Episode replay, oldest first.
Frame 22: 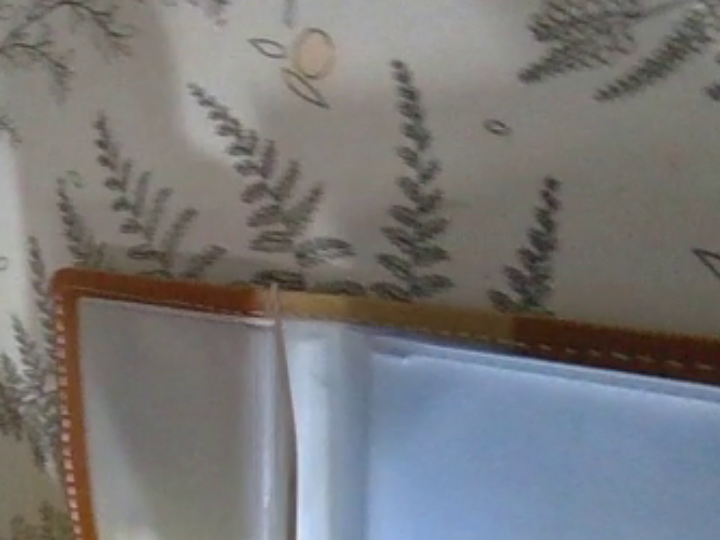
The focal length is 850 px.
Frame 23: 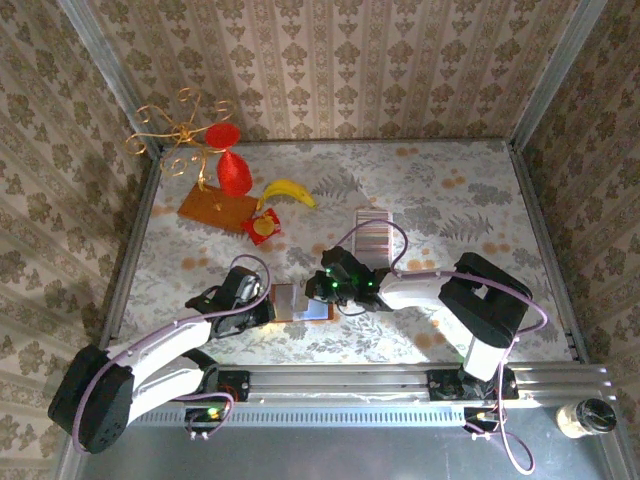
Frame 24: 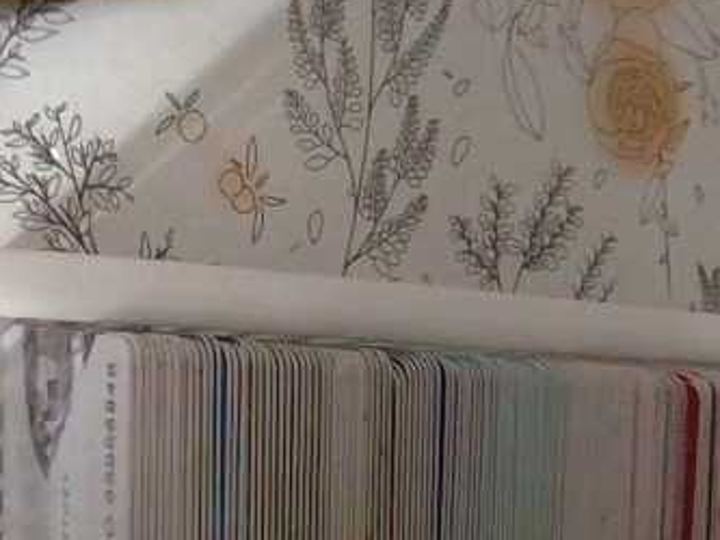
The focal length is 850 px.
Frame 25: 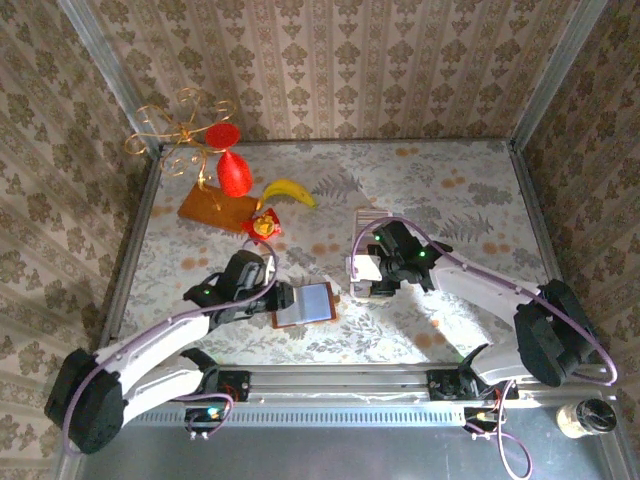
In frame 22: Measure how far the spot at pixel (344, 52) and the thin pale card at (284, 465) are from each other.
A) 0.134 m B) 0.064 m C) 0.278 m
B)
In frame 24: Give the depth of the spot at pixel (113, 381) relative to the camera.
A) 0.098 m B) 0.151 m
A)
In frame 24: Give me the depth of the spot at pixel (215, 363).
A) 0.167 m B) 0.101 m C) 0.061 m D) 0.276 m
B)
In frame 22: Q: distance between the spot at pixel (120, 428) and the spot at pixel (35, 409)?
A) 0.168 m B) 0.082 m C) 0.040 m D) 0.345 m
C)
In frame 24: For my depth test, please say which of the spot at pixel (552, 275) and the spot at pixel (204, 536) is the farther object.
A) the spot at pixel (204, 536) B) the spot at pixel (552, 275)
B)
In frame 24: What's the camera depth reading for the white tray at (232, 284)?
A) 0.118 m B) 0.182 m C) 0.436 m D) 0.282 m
A)
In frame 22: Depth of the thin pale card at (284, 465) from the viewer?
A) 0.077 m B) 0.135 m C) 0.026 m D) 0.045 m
B)
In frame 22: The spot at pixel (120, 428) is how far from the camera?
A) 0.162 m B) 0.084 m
A)
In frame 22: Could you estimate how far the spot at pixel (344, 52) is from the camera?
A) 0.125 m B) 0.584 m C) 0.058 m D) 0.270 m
A)
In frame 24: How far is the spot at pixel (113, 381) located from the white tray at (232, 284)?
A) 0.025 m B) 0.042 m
A)
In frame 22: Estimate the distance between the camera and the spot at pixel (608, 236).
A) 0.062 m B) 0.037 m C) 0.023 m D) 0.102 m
D)
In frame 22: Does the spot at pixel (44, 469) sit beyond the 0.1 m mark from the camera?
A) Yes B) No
A)
